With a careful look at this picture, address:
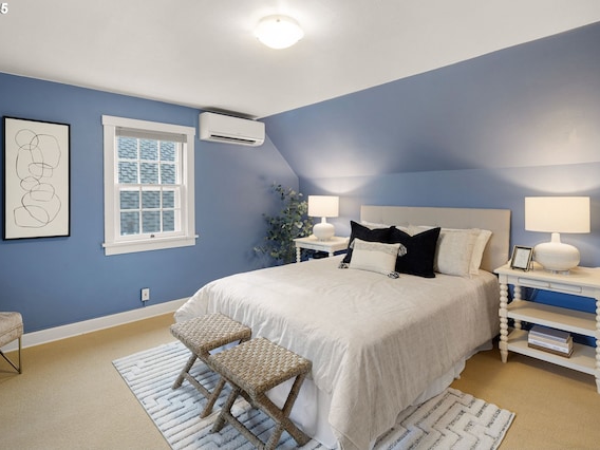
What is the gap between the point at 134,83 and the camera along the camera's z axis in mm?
3120

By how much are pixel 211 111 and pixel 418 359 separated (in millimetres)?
3446

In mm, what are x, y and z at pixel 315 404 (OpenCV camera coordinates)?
(84, 984, 1914)

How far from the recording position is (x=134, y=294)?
11.9 ft

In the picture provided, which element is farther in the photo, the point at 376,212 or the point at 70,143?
the point at 376,212

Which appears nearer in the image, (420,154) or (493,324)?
(493,324)

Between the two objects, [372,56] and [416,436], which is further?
[372,56]

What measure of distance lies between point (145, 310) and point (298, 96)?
108 inches

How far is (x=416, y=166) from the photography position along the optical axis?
12.5ft

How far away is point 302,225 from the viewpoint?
479cm

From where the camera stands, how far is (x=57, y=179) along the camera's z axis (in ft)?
10.0

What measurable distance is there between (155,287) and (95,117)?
1810 millimetres

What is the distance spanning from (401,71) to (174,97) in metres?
2.24

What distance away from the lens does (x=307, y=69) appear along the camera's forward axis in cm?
277

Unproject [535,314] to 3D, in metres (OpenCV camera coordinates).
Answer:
(1.82, 0.69, 2.70)

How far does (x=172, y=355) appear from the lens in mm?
2878

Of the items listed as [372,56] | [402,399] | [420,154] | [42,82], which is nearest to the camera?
[402,399]

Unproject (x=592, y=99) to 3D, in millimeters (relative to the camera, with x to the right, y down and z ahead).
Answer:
(2027, -869, 2429)

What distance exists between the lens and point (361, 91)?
3.36 meters

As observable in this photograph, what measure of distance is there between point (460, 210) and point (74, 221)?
3681mm

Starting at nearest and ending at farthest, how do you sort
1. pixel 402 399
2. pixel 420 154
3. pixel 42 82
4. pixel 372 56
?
pixel 402 399 → pixel 372 56 → pixel 42 82 → pixel 420 154

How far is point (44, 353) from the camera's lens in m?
2.91

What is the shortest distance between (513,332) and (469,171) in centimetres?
153
